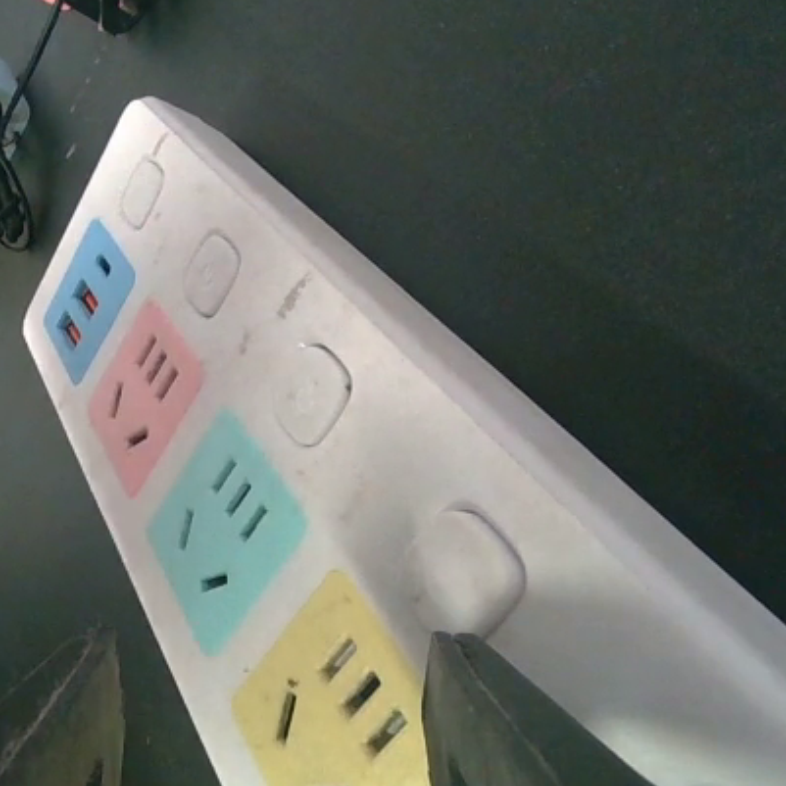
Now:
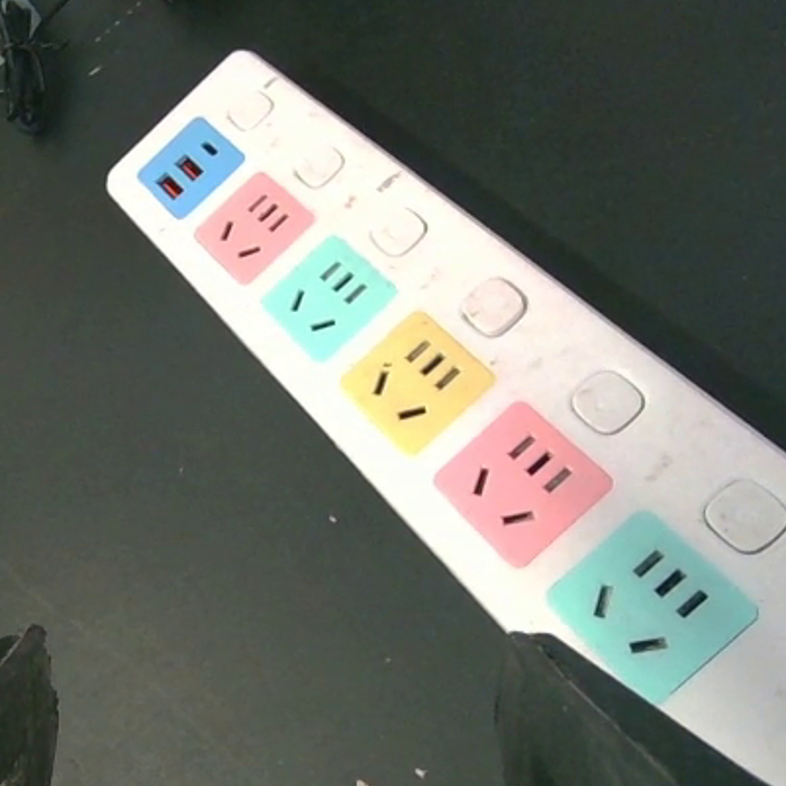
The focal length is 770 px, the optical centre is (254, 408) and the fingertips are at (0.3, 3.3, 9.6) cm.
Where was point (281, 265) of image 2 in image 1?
[168, 463]
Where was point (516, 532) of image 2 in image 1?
out of view
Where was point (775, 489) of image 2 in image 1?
out of view
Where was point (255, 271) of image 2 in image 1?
[142, 472]
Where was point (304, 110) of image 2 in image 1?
[192, 182]
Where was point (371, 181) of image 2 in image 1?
[270, 299]
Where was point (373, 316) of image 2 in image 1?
[275, 572]
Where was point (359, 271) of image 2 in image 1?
[258, 478]
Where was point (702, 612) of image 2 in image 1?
out of view
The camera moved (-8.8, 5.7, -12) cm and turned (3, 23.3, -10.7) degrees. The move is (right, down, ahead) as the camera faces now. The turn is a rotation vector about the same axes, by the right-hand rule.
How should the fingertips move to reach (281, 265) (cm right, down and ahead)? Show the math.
In image 1: (168, 463)
Lens distortion: small
With the camera's turn undone = (168, 463) rotated by (-3, -23.3, 10.7) degrees = (-199, 463)
Shift in x = -199 − 281 = -480 px
Pixels from centre = -199 − 254 = -453 px
Depth = (focal length × move right − pixels from centre × move ahead) / shift = (770 × (-8.8) − (-453) × (-12)) / (-480) = (-6776 − 5436) / (-480) = -12212 / (-480) = 25.4 cm
Right of the camera = (x − centre x) × depth / focal length = (281 − 254) × 25.4 / 770 = 0.9 cm
Down from the camera = (y − centre y) × depth / focal length = (265 − 408) × 25.4 / 770 = -4.7 cm
Offset = (right, down, depth) − fingertips = (0.9, -4.7, 25.4) − (0.3, 3.3, 9.6) = (0.6, -8.0, 15.8) cm
Between the fingers? no
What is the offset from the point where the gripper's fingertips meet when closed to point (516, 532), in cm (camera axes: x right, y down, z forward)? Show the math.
In image 1: out of view, so can't triangulate
Depth by eye ≈ 19.7 cm
Right of the camera = (x − centre x) × depth / focal length = (516 − 254) × 19.7 / 770 = 6.7 cm
Down from the camera = (y − centre y) × depth / focal length = (532 − 408) × 19.7 / 770 = 3.2 cm
Offset = (right, down, depth) − fingertips = (6.7, 3.2, 19.7) − (0.3, 3.3, 9.6) = (6.4, -0.1, 10.1) cm
Between the fingers? no
